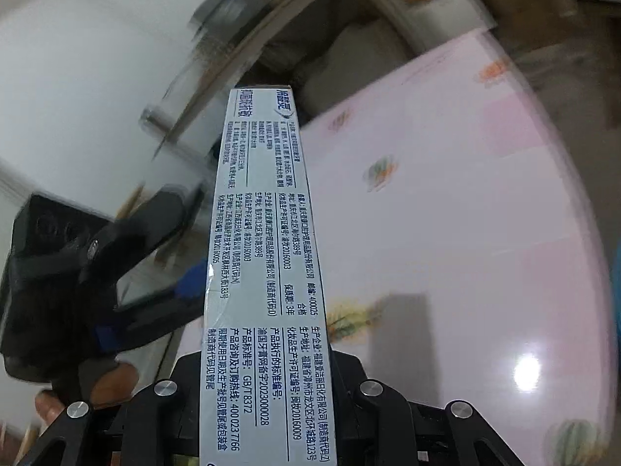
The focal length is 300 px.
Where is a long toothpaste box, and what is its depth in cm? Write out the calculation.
Pixel: (267, 328)
Opposite edges: (204, 331), (325, 326)
Span in pixels = sqrt((325 - 204)**2 + (331 - 326)**2) = 121 px
Real span ~ 3.4 cm
Depth = focal length * real span / span in pixels = 300 * 3.4 / 121 = 8.4 cm
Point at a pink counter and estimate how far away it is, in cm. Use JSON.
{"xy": [485, 229], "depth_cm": 19.6}
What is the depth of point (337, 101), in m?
1.152
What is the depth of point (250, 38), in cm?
67.9
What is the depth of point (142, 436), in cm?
6.2
